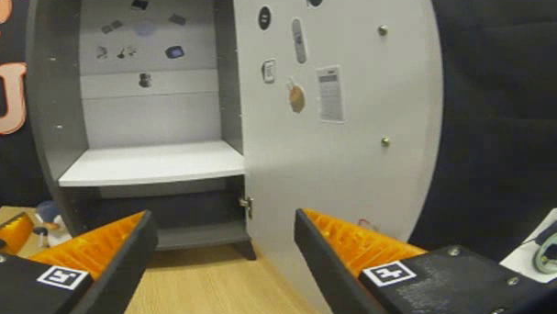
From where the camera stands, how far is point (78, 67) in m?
0.619

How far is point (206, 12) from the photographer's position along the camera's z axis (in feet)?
2.465

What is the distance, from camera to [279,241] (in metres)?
0.468

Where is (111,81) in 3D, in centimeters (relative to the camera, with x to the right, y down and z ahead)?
(-46.3, -22.8, 68.9)

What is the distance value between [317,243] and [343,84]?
16.4cm

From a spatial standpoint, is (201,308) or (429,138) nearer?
(429,138)

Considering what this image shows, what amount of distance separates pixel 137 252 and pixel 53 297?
0.057m

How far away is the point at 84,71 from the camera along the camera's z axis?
0.646 meters

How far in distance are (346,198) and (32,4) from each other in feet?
1.940

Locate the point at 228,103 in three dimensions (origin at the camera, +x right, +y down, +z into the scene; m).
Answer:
(-0.127, -0.153, 0.717)

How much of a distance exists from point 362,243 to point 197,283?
0.540 metres

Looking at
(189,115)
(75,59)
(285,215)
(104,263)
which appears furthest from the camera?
(189,115)

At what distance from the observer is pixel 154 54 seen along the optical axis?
0.720 metres

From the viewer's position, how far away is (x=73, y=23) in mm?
539

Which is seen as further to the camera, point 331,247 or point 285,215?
point 285,215

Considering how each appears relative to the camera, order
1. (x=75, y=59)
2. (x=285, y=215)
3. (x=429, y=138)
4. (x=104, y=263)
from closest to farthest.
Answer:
1. (x=104, y=263)
2. (x=429, y=138)
3. (x=285, y=215)
4. (x=75, y=59)

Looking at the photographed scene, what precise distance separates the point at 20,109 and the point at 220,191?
2.632ft

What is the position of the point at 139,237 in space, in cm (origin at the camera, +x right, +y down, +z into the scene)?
(-6.1, 4.5, 11.9)

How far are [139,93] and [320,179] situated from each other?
651 mm

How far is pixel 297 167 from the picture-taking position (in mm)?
351

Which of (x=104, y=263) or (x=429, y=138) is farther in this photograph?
(x=429, y=138)

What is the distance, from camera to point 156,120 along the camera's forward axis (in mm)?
780

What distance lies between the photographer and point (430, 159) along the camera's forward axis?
17.1cm
